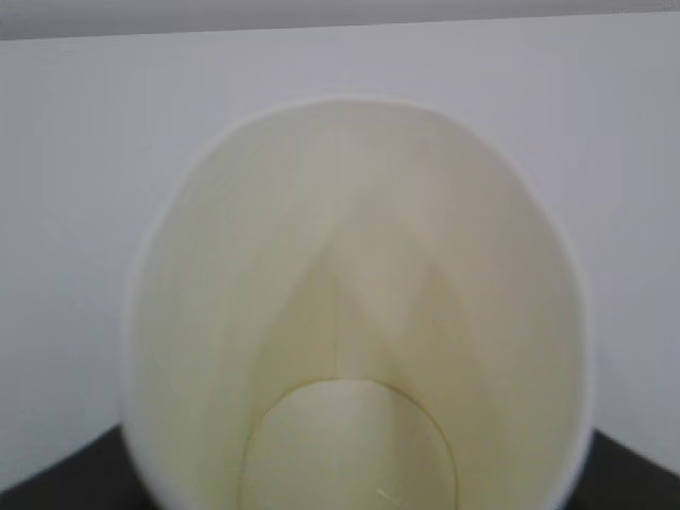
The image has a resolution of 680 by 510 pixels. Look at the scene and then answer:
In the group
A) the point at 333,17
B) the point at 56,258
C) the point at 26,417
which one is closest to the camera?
the point at 26,417

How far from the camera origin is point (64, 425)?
13.8 cm

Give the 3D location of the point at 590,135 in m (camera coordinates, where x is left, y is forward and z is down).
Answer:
(-0.111, 0.234, -0.045)

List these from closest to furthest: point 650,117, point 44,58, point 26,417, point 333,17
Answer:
1. point 26,417
2. point 650,117
3. point 44,58
4. point 333,17

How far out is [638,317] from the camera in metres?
0.162

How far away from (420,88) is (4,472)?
227 mm

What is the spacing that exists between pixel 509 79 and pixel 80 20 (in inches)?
10.49

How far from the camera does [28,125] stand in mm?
243

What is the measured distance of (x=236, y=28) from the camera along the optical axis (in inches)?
13.73

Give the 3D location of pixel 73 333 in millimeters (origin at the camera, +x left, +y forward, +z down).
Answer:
(80, 159, 29)

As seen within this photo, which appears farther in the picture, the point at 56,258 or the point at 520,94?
the point at 520,94

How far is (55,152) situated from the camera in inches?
8.95

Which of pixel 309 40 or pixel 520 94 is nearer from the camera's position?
pixel 520 94

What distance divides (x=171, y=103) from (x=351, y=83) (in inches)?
3.55

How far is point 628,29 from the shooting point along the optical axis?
31.4cm

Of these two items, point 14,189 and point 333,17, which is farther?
point 333,17

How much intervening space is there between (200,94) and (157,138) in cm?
4.1

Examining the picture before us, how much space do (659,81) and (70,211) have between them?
0.282 metres

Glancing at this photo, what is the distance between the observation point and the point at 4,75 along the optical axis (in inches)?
10.95

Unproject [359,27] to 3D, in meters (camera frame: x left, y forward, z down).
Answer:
(-0.012, 0.321, -0.129)

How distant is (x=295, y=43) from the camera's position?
1.001 feet

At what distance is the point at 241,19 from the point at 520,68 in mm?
182

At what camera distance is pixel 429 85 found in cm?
26.8
